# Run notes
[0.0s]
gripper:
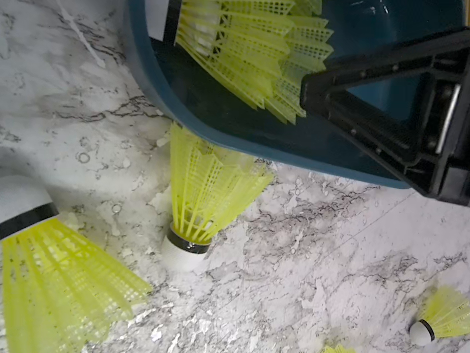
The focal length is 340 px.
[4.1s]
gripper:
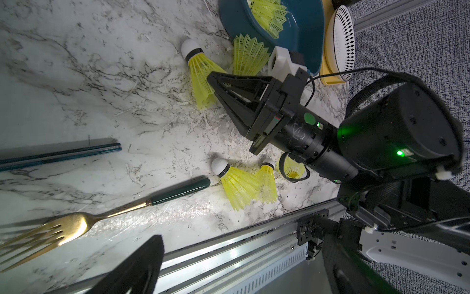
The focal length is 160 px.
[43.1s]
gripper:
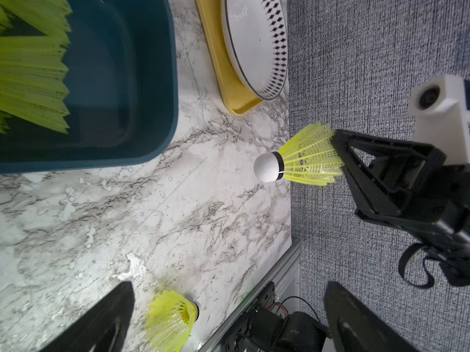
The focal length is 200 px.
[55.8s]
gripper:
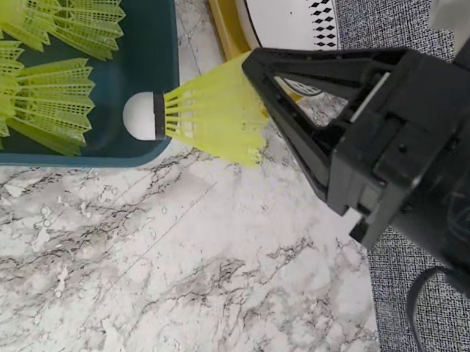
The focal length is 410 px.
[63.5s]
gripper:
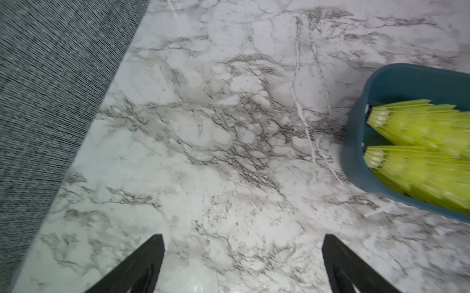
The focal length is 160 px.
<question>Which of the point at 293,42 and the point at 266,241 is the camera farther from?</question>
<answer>The point at 293,42.</answer>
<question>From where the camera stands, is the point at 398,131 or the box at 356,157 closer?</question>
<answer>The box at 356,157.</answer>
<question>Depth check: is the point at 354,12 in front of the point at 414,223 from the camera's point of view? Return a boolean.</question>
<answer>False</answer>
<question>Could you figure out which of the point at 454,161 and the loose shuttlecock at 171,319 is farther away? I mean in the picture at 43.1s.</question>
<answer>The loose shuttlecock at 171,319.</answer>
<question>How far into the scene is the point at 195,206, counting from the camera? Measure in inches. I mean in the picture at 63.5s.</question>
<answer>About 9.7 inches.</answer>
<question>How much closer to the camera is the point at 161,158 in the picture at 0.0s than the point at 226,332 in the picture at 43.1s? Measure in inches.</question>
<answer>5.9 inches.</answer>
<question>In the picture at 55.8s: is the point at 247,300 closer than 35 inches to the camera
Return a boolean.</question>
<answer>True</answer>
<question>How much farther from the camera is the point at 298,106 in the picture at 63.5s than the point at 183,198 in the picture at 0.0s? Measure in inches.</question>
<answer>3.1 inches.</answer>
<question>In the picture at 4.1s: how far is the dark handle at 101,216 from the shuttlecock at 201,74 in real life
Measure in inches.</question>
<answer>About 7.2 inches.</answer>
